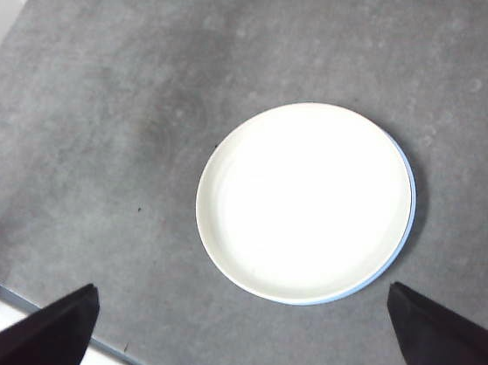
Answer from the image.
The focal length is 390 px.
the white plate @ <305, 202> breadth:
22 cm
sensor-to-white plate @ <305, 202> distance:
40 cm
